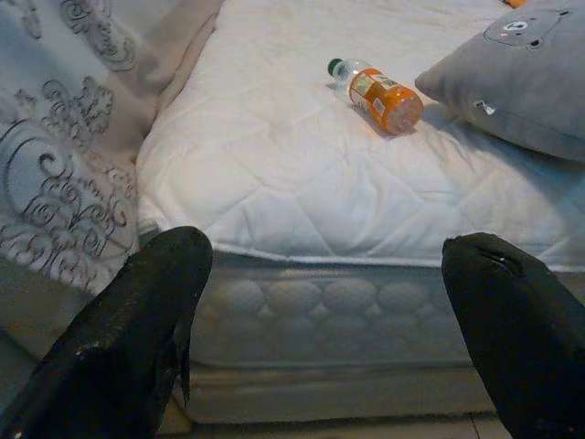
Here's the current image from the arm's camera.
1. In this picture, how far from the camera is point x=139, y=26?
About 56.0 centimetres.
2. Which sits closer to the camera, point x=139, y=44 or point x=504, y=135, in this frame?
Point x=504, y=135.
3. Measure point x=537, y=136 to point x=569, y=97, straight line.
About 4.5 centimetres.
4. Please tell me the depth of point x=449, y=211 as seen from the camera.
About 42.7 centimetres.
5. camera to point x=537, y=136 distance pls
About 39.6 centimetres.
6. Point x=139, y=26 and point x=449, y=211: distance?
About 52.0 centimetres.
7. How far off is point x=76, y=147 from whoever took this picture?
About 36.5 centimetres.
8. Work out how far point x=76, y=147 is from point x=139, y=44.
About 26.5 centimetres.
